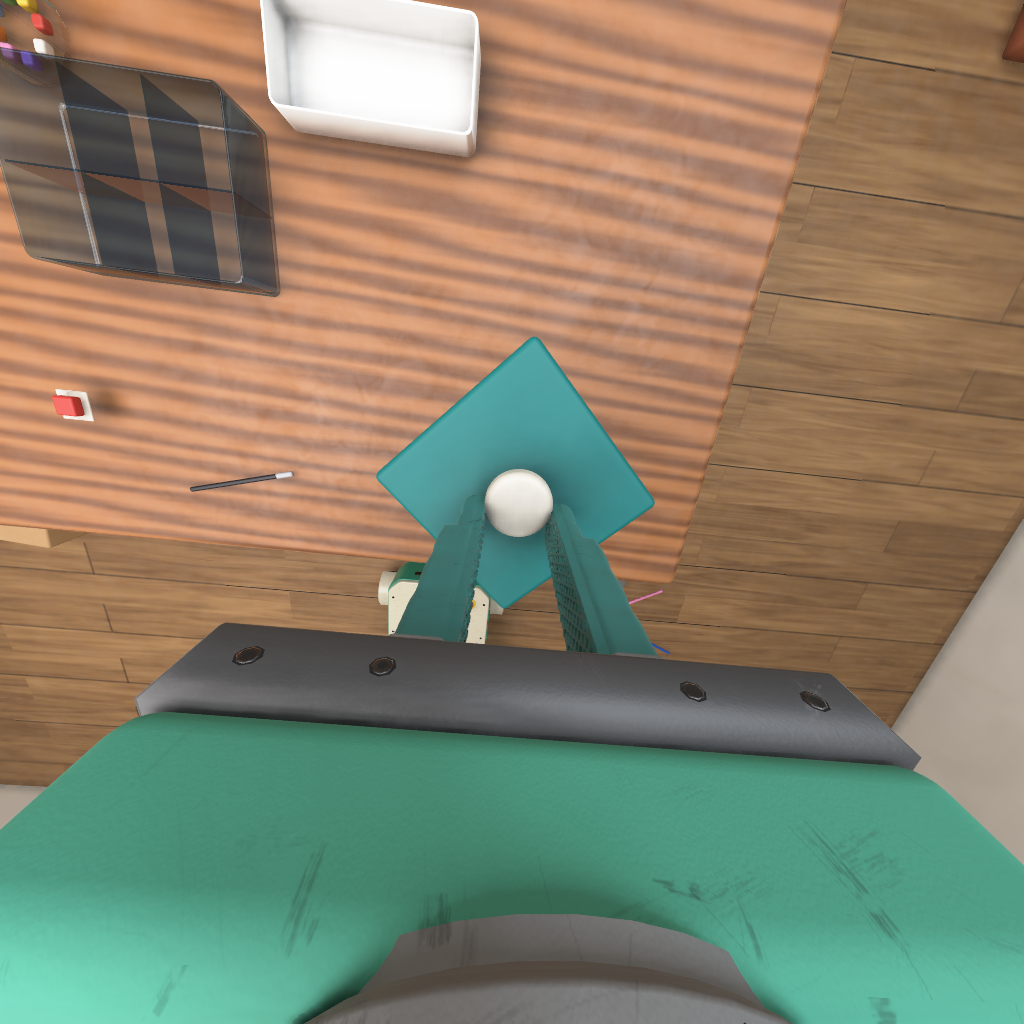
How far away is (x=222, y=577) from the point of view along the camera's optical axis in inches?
59.06

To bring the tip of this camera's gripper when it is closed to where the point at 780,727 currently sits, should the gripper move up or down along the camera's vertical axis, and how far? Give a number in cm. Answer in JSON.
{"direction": "down", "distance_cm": 3.3}

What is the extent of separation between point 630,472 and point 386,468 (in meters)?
0.14

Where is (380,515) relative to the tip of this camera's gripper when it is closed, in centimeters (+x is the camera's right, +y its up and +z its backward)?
(-22.2, -0.2, -41.4)

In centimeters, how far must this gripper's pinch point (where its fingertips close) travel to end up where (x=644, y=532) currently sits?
49.0

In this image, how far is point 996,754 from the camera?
148.3cm

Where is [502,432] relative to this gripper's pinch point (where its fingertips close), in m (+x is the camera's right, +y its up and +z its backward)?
(-0.008, 0.048, 0.003)

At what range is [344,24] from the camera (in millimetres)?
410

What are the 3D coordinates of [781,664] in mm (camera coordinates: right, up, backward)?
(1239, -701, -1708)

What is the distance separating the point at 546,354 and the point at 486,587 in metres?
0.14

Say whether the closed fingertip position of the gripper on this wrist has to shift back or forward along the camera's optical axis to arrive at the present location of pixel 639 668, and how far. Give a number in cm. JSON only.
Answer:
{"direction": "back", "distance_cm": 13.3}

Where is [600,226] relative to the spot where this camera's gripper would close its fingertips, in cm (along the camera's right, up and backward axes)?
(11.4, 37.9, -27.9)

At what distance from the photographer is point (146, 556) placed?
1.46 m

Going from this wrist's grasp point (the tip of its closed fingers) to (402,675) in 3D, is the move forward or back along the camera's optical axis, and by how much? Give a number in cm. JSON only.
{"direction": "back", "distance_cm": 14.1}

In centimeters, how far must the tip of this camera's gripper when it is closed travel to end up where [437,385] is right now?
41.0

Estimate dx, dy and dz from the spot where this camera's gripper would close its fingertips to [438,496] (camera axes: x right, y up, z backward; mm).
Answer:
(-46, 13, -10)

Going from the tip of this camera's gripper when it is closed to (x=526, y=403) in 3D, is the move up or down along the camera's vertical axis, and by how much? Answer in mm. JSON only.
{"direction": "up", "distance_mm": 63}

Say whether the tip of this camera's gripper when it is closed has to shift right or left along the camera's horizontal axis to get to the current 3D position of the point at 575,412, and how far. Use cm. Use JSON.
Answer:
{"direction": "right", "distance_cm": 3.2}

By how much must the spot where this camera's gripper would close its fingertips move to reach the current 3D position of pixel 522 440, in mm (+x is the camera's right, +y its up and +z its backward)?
(4, 44, 1)

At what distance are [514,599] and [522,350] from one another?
5.90 inches
